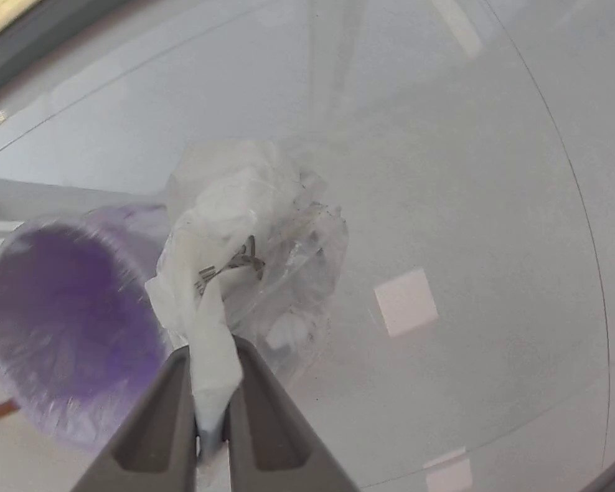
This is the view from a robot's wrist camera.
Say the depth of the point at (45, 317). In m, please.
I'd say 0.277m.
What is the distance between the point at (309, 80) and the point at (465, 284), measured point to point? In m, please.
About 0.364m apart.
At what distance from the camera does the point at (414, 430) appear? In m, please.
Roughly 0.491m from the viewpoint.
Tell me how far into the scene the point at (393, 286) sits, measured from the camera. In m, please.
It's roughly 0.464m from the lens.
Would you say the point at (335, 182) sits under 0.3m away from the camera?
Nope
0.6m: is the point at (309, 80) farther than that from the camera?
Nope
Work out how far the point at (465, 284) is from the camera's viewpoint. In m, please.
0.466m.
